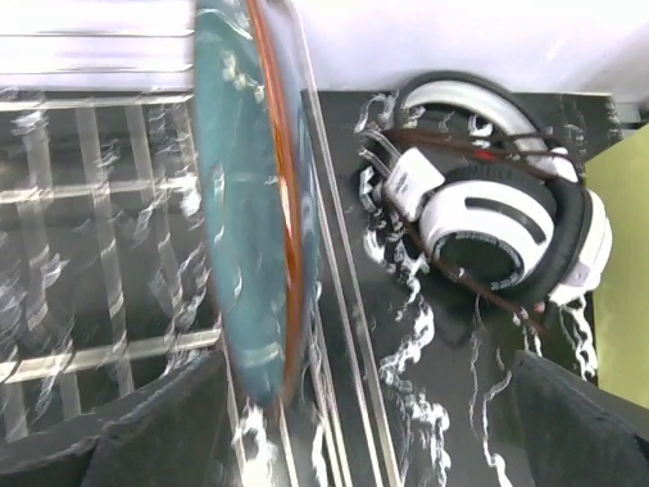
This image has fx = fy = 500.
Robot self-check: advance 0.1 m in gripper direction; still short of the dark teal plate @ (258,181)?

no

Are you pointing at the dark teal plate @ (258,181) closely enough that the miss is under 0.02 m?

no

